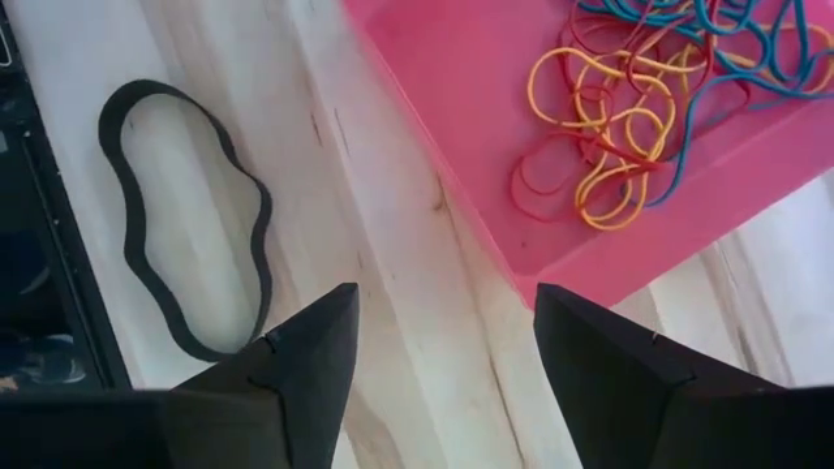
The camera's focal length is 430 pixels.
The gripper-frame move from the fingertips to the pink bin seen at (x=456, y=50) is 0.5 inches right, 2.7 inches up and 5.9 inches forward.
